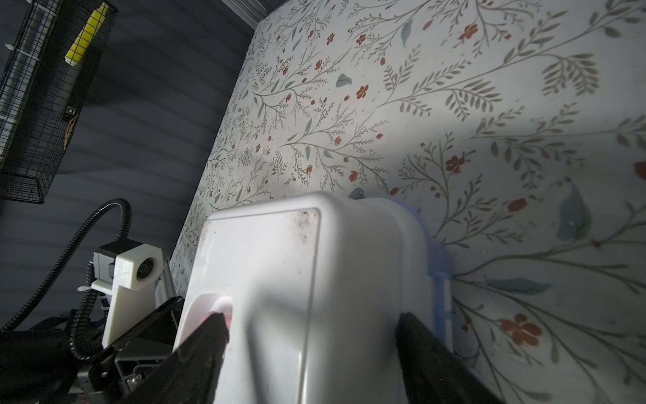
The distance between the lens and point (416, 133) is 207 mm.
Point (536, 338) and point (247, 358) are 152 mm apart.
Point (536, 338) appears at a camera distance of 123 mm.
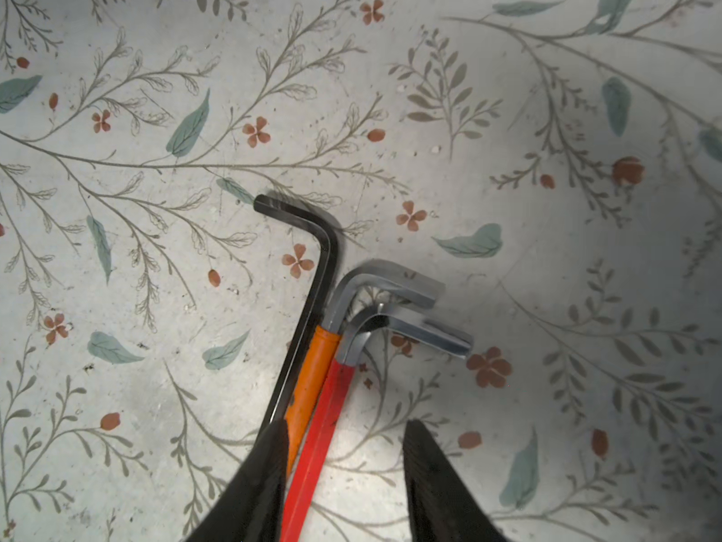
The distance between the lens and point (340, 431) is 135 mm.
Point (99, 257) and point (340, 431) are 146 mm apart.
Point (99, 257) appears at a camera distance of 149 mm.
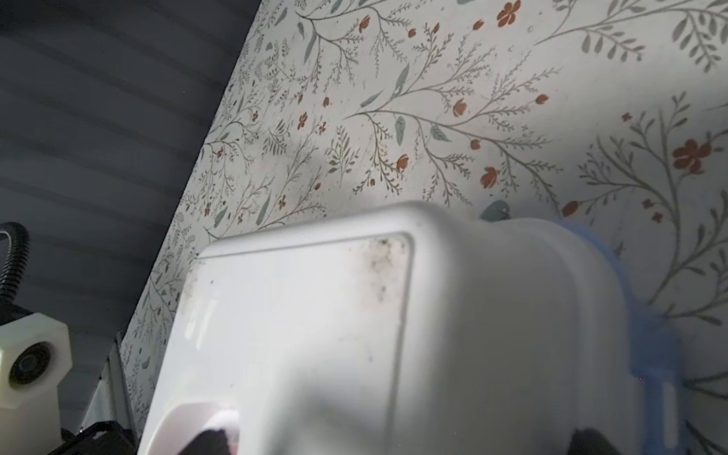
The distance between the lens and point (586, 125) is 204 mm.
Point (229, 115) and point (496, 33) are 449 mm apart.
Point (406, 159) appears at a camera distance of 303 mm.
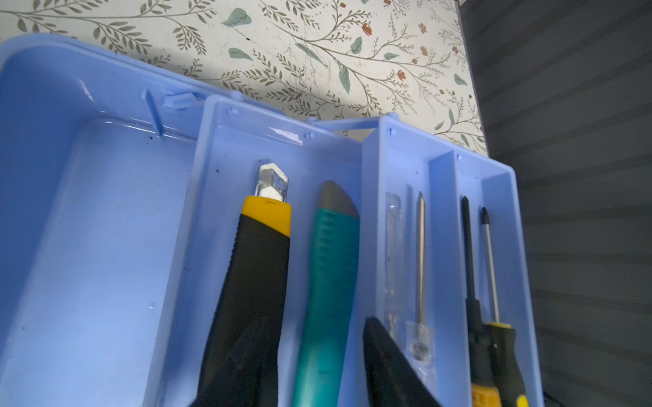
The distance between the lens and point (280, 114) is 135 mm.
Point (508, 104) and point (442, 369) are 479 mm apart.
Point (504, 393) appears at a camera distance of 138 mm.
